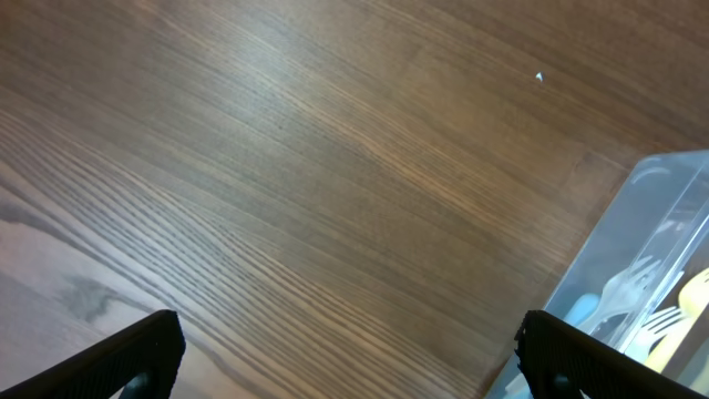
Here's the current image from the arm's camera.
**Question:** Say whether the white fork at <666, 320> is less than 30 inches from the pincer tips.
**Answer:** Yes.

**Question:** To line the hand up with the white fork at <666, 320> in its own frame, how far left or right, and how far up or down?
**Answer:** Right: 10.6 inches / down: 6.2 inches.

